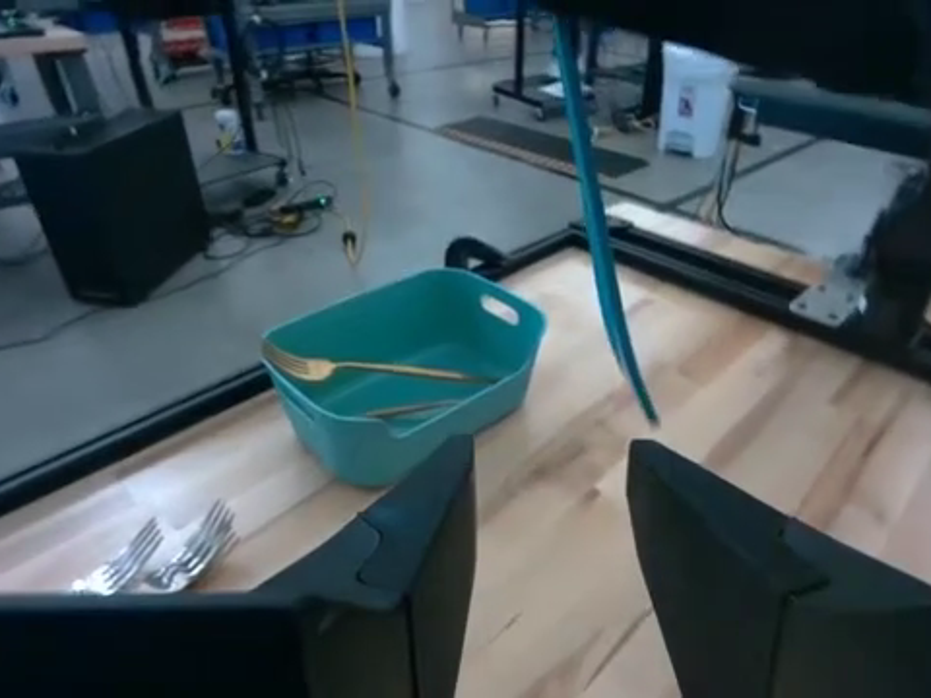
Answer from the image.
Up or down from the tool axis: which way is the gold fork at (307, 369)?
down
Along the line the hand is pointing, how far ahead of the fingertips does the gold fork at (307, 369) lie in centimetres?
35.8
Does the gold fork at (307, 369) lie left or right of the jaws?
left
